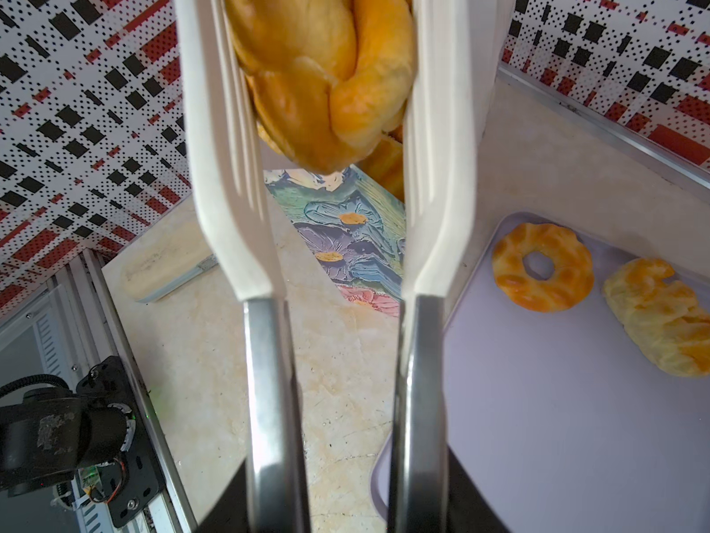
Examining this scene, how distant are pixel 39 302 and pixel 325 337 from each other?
53.1cm

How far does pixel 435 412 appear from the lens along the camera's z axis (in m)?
0.064

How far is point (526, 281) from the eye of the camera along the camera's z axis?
0.351m

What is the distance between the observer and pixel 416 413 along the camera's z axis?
0.063 meters

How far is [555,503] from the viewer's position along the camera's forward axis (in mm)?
304

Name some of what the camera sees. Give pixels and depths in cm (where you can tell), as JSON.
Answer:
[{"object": "braided fake bread", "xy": [318, 78]}, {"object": "croissant", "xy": [668, 332], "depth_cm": 29.9}, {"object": "lilac tray", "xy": [557, 439], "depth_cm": 32.0}, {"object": "flowered paper bag", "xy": [349, 231], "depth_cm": 22.0}, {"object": "ring doughnut", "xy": [567, 276]}]

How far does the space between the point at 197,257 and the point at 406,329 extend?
441 millimetres

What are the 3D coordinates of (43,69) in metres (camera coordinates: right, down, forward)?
(-0.388, -0.229, 0.351)

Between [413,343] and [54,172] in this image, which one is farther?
[54,172]

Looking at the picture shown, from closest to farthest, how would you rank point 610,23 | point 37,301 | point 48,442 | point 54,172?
point 48,442
point 610,23
point 54,172
point 37,301

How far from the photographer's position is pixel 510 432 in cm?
32.9

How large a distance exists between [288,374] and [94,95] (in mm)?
545

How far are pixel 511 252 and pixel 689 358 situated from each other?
6.81 inches

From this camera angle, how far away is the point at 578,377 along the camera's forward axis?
33.4cm

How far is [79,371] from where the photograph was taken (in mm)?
446

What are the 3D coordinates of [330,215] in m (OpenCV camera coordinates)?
(-0.017, -0.033, 0.202)

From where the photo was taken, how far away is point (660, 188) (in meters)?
0.387

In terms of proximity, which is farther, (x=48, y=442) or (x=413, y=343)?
(x=48, y=442)
